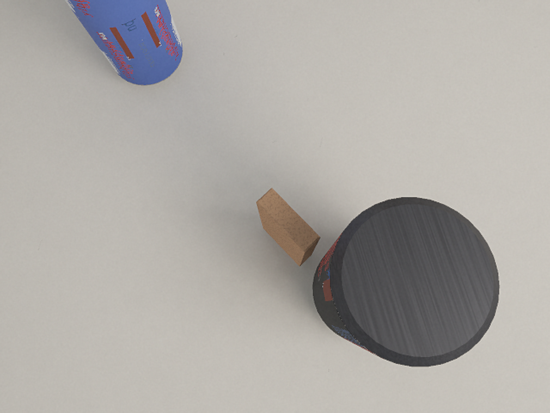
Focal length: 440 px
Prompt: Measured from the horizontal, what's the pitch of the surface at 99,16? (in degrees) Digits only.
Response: 90

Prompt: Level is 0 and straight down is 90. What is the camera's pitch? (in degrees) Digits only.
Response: 77

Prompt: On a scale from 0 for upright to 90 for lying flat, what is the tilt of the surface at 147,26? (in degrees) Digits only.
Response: 0

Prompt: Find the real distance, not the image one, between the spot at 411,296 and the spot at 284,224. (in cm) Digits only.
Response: 7.4

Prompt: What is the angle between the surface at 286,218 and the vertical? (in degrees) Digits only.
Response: 90

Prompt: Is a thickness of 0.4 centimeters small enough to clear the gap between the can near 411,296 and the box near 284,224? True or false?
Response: True

